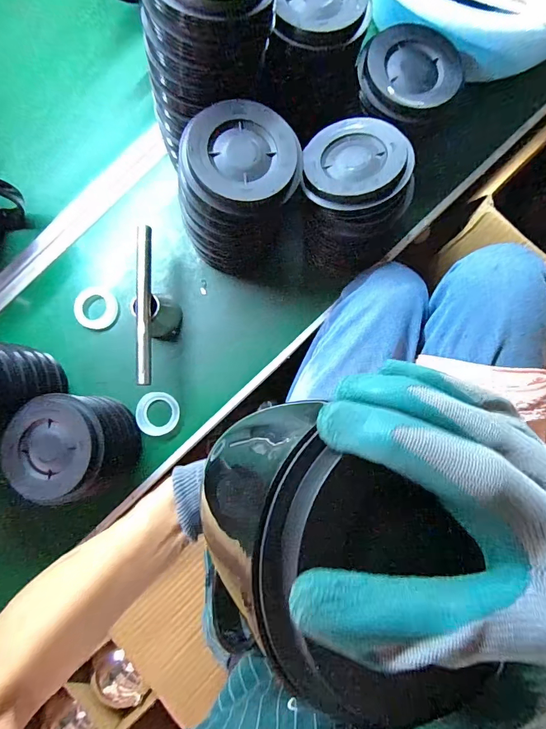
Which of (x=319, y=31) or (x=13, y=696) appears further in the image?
(x=319, y=31)

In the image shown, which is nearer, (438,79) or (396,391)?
(396,391)

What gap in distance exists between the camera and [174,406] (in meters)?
0.532

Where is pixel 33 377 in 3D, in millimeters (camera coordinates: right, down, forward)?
(-301, 16, 487)

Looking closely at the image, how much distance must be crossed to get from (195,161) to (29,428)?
343 mm

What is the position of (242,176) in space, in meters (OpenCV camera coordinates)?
(-0.030, -0.188, 0.387)

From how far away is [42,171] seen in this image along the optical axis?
607 millimetres

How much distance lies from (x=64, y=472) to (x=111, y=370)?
0.520ft

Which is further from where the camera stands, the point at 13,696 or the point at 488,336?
the point at 488,336

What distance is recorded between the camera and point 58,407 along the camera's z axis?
43.7cm

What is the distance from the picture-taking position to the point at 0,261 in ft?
1.924

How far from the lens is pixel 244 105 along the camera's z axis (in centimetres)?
39.5

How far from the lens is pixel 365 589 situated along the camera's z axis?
124 mm

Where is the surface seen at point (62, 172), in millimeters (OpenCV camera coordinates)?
(-335, -305, 615)

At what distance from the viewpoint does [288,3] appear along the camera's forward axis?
1.353ft

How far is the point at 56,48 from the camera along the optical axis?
0.622 metres

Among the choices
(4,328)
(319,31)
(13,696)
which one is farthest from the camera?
(4,328)

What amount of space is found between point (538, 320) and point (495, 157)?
0.917 ft

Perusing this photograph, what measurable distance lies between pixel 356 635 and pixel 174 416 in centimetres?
44.2

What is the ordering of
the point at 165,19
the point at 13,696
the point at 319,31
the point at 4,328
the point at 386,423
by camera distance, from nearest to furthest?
the point at 386,423, the point at 13,696, the point at 165,19, the point at 319,31, the point at 4,328

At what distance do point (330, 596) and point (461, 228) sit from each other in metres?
0.537

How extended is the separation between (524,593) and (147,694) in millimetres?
657

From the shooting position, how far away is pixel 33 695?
0.874 ft
